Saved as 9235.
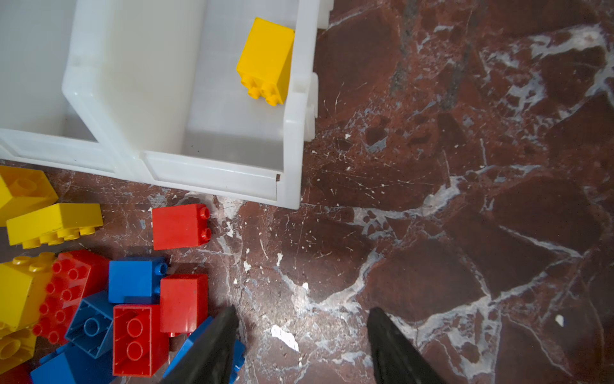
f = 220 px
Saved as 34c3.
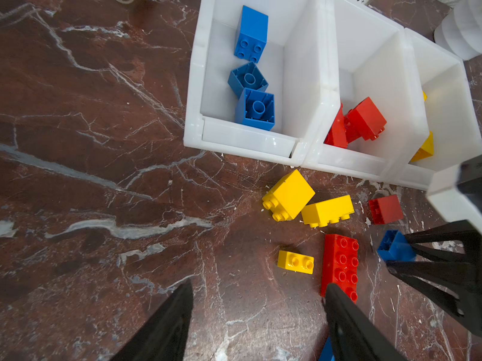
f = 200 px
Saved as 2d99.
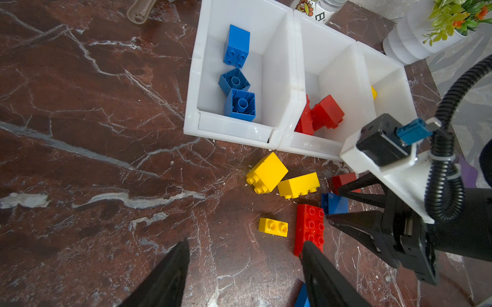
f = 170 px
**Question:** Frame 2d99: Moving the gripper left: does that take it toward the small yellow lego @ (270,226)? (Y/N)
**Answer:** N.

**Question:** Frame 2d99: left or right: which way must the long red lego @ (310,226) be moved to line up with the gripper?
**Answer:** Left.

